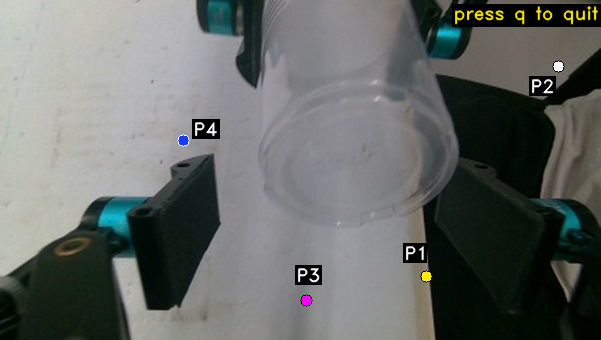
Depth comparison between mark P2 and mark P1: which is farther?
mark P2

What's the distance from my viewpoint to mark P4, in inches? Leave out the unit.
9.2

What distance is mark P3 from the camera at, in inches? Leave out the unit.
8.1

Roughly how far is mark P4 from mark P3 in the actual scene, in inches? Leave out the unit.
5.8

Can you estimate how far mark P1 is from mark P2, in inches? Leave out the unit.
49.9

